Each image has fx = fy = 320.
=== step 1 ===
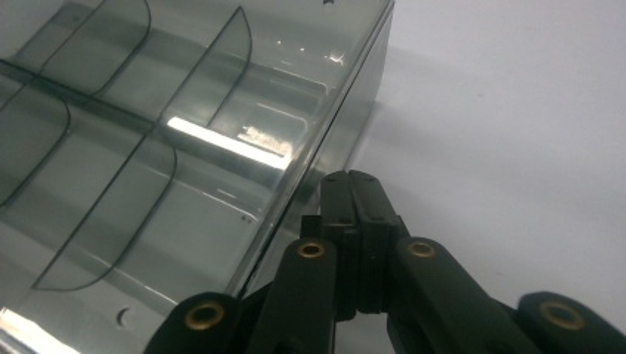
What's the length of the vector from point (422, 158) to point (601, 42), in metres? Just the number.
0.098
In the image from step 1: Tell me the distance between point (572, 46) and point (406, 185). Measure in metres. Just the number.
0.100
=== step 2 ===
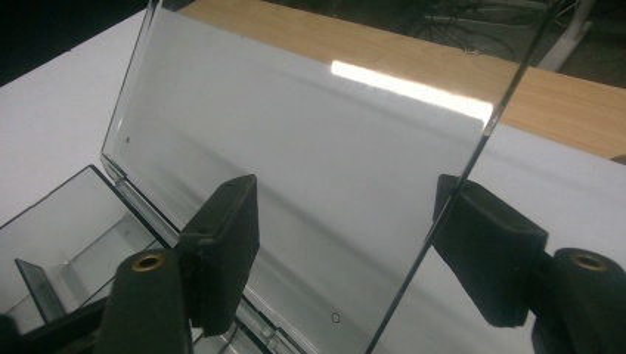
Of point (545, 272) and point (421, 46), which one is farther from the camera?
point (421, 46)
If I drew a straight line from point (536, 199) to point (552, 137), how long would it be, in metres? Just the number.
0.075
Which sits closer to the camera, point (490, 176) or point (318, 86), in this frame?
point (490, 176)
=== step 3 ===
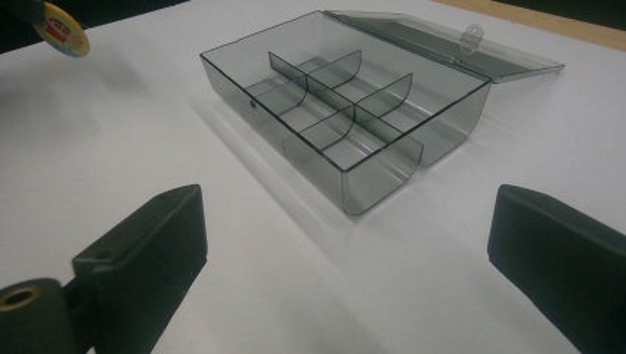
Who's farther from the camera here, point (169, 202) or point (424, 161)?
point (424, 161)
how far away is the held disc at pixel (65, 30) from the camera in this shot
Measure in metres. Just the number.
0.266
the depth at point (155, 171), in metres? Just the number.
0.233
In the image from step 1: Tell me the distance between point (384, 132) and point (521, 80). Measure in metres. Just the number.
0.064
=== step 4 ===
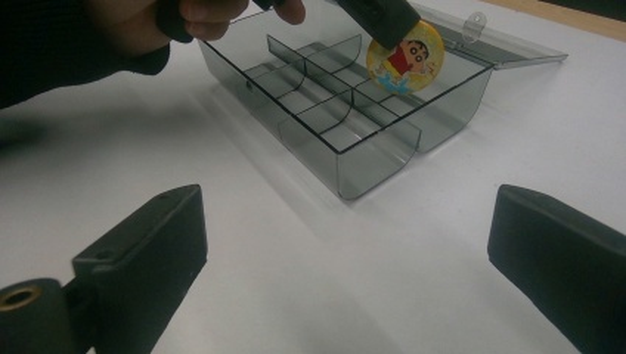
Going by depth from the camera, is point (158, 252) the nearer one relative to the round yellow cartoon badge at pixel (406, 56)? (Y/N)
Y
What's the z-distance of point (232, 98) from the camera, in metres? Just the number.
0.270
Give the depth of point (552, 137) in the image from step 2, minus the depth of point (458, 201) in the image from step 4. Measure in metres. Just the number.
0.037
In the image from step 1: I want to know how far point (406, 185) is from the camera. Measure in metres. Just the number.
0.121
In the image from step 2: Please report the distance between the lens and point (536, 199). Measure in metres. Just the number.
0.174
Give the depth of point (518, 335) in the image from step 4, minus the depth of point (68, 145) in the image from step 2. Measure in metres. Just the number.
-0.144
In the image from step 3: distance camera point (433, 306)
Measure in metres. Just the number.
0.151
